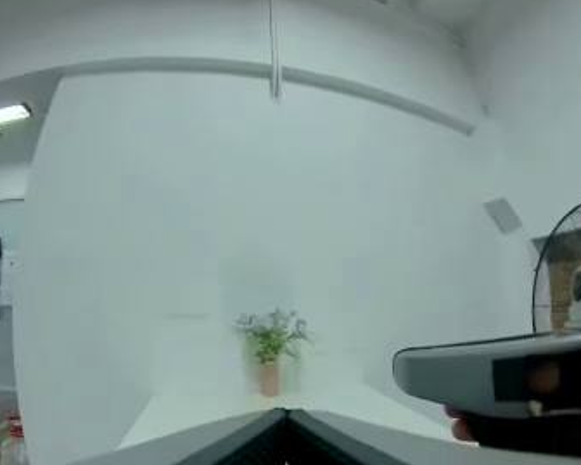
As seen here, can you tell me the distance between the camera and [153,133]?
3.215 feet

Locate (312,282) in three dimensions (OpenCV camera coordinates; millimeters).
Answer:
(83, 189, 978)

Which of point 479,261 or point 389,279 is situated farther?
point 479,261

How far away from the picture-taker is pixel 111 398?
2.236 ft

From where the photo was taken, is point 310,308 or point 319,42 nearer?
point 310,308

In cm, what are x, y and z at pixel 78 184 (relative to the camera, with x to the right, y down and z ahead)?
(-81.3, -22.1, 85.3)

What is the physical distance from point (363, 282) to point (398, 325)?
0.837 feet

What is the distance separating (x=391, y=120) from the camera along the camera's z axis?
134.2cm

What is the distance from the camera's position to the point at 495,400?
0.255 feet

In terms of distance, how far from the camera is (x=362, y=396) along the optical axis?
2.549 feet

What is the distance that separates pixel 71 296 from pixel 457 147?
2066mm

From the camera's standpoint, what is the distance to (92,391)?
0.670 meters

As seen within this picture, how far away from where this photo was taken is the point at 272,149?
1.089 metres

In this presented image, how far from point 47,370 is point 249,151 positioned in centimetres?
116.3

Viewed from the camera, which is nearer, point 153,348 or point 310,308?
point 153,348

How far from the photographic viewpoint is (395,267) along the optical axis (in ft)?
3.619

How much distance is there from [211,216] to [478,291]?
1.384 m

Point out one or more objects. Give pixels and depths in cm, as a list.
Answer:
- pink pot (270, 382): 80.6 cm
